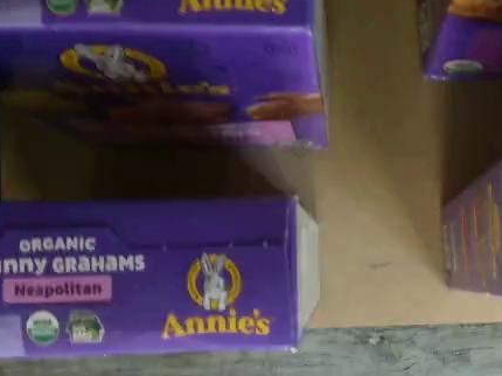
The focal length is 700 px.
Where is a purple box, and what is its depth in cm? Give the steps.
Position in the image: (41, 280)
Edges: (125, 203), (128, 352)
Span in the image = √((128 - 125)² + (352 - 203)²) = 149 px
True span ≈ 4.3 cm
Depth = focal length · true span / span in the image = 700 · 4.3 / 149 = 20.2 cm
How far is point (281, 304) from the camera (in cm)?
20.1
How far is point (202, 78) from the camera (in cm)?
25.3
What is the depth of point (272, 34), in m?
0.209
